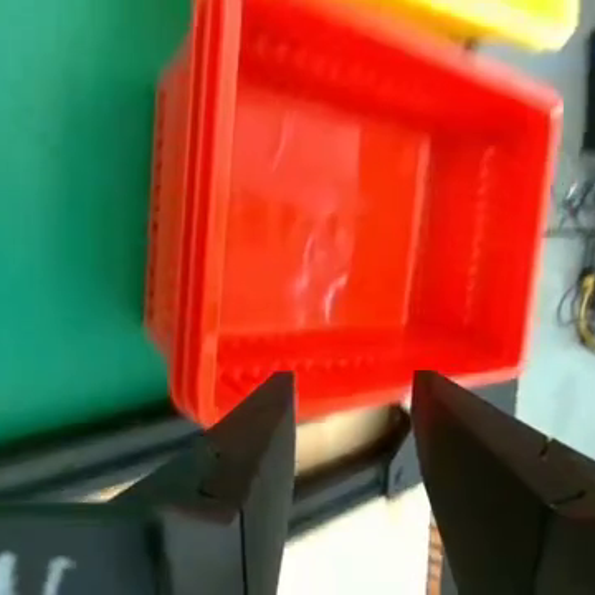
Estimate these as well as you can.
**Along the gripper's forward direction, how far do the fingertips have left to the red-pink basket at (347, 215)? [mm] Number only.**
138

